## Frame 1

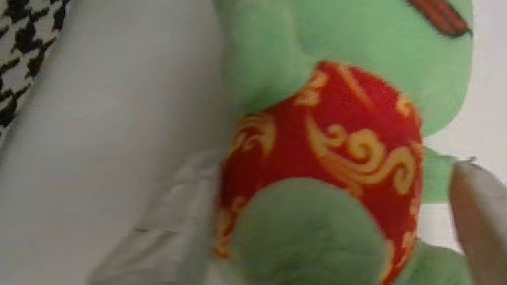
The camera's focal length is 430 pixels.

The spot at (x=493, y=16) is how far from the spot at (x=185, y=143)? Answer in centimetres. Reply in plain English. They're about 23.2 cm apart.
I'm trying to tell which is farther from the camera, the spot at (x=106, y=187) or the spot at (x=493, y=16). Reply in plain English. The spot at (x=493, y=16) is more distant.
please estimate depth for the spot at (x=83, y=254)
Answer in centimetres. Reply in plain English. 17.9 cm from the camera.
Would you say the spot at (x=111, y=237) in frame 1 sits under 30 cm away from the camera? Yes
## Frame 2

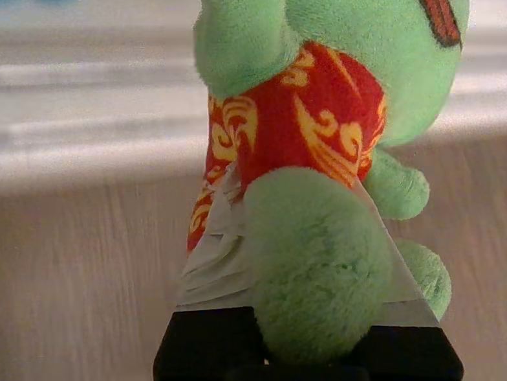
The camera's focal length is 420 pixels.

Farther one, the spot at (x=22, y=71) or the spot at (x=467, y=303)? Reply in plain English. The spot at (x=467, y=303), I'd say.
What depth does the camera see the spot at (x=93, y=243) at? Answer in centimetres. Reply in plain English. I'd say 38.5 cm.
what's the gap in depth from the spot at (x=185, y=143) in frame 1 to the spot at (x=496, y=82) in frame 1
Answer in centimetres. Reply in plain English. The spot at (x=496, y=82) in frame 1 sits 5.8 cm further back.
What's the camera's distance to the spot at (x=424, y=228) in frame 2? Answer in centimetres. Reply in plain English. It's roughly 55.2 cm from the lens.
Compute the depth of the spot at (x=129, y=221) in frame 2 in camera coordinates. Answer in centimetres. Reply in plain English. Looks like 39.5 cm.
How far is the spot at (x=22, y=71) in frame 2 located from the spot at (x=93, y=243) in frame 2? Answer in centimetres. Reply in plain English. 16.3 cm or so.
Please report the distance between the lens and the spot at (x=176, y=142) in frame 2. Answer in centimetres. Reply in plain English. Around 34.4 cm.
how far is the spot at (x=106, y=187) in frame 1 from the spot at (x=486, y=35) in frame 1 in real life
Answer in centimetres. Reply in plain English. approx 25.6 cm
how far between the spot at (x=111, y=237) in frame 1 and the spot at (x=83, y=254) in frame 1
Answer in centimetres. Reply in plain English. It's about 1.2 cm.
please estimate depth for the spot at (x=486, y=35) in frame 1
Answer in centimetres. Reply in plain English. 28.2 cm or so.
